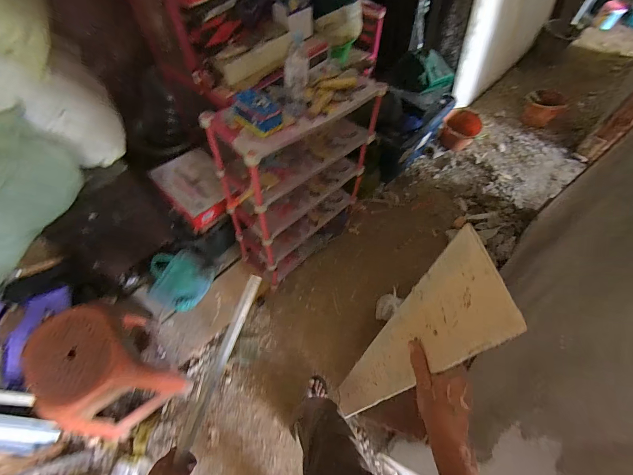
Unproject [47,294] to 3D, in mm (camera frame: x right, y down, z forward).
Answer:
(-1228, 260, 1349)

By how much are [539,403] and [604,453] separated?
18.6 centimetres

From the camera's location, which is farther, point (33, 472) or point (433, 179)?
point (433, 179)

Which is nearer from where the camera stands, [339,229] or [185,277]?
[185,277]

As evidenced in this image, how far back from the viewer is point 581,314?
0.62m

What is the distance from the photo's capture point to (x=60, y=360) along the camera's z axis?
0.91 metres

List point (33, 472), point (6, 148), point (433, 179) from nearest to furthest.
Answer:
point (6, 148) < point (33, 472) < point (433, 179)

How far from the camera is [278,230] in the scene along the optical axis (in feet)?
4.02

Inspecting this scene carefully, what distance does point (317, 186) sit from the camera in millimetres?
1348

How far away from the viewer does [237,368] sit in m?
1.35

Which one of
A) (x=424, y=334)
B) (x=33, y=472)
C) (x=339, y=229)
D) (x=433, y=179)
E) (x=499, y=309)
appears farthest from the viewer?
(x=433, y=179)

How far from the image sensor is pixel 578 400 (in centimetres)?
45.3

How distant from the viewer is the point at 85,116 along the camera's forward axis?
1044 mm

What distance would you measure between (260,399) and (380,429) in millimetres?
531

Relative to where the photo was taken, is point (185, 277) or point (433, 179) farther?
point (433, 179)

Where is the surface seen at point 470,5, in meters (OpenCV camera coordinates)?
(0.884, -1.328, 1.693)

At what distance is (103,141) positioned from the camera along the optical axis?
3.676 ft

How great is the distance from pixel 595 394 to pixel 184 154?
1.73 meters

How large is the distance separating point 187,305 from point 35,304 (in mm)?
626

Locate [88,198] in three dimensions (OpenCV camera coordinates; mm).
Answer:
(-924, -159, 1197)

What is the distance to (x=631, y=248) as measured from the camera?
0.64 metres

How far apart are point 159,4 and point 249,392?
161.4cm

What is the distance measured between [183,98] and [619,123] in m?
2.62
